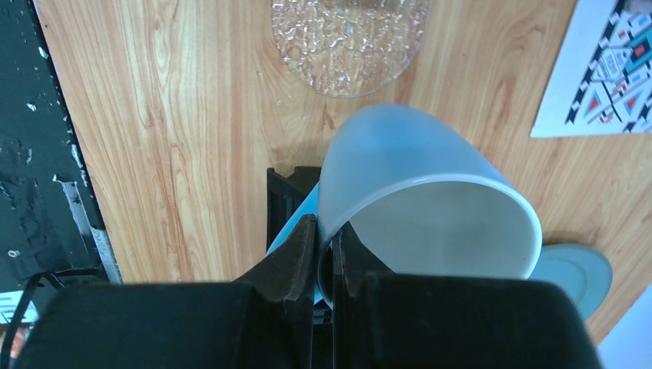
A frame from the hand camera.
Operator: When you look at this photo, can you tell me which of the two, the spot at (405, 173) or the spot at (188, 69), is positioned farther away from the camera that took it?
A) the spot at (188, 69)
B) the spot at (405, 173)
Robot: A
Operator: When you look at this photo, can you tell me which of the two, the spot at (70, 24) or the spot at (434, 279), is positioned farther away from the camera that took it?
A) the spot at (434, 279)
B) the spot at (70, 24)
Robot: B
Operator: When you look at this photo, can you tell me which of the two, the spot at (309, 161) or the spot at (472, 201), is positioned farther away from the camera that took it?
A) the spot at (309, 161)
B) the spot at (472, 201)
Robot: A
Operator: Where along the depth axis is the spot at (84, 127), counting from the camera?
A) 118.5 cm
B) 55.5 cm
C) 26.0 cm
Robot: C
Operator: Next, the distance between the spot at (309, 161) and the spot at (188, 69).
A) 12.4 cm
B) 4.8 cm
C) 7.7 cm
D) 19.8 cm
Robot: A
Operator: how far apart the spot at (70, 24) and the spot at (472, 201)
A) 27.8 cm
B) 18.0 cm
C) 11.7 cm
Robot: A
